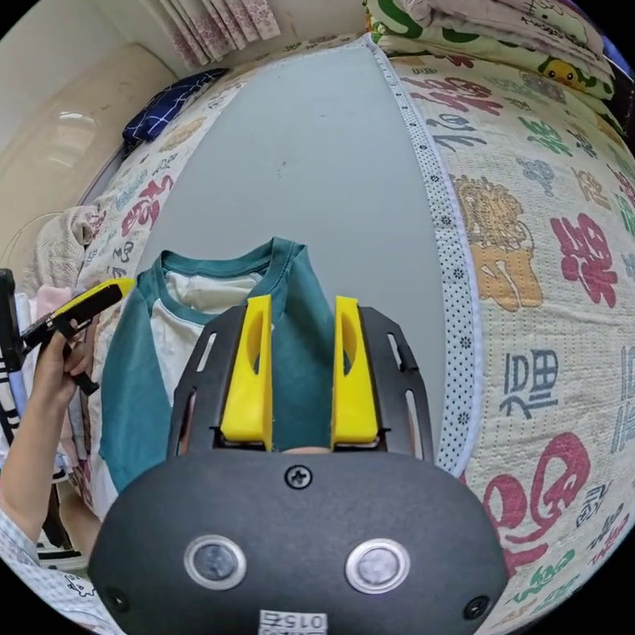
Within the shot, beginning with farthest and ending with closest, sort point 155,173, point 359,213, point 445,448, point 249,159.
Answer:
point 155,173 → point 249,159 → point 359,213 → point 445,448

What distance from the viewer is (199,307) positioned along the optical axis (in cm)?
26.8

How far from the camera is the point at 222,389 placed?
0.227 feet

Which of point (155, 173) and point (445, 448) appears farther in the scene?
point (155, 173)

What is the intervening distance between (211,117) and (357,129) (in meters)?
0.607

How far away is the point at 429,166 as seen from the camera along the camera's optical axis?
253mm

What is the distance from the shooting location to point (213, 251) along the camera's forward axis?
0.985 ft

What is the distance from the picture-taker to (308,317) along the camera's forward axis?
0.213 m

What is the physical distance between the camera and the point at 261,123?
0.387 m

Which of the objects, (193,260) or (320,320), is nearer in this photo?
(320,320)

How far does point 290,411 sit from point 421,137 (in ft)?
1.413

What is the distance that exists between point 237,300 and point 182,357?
0.112m

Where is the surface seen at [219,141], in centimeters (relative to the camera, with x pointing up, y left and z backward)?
(42.9, 23.5, -41.4)

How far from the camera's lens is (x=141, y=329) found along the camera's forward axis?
28.5 cm

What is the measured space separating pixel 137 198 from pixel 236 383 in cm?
75.0

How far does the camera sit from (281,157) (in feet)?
1.061

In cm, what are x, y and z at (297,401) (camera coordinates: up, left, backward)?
(-7.9, 1.9, -20.5)

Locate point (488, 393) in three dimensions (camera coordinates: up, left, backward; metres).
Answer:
(-0.079, -0.175, -0.186)

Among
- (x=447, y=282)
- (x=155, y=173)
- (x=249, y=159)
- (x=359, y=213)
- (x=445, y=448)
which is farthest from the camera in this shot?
(x=155, y=173)

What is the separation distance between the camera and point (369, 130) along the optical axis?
0.295 metres

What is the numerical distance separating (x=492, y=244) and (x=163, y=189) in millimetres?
698

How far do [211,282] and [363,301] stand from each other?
0.619ft
